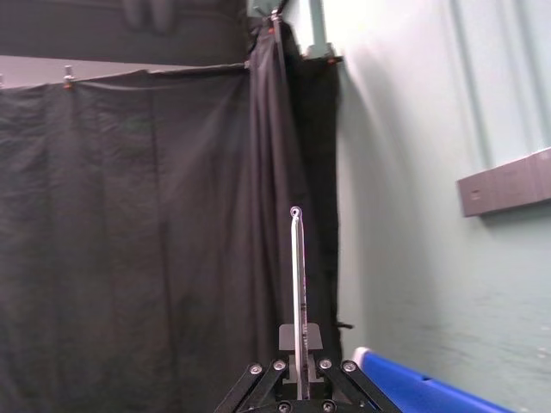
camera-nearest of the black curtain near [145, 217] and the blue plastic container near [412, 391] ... The blue plastic container.
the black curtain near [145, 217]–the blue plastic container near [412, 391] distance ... 1035 mm.
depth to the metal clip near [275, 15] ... 1103 mm.
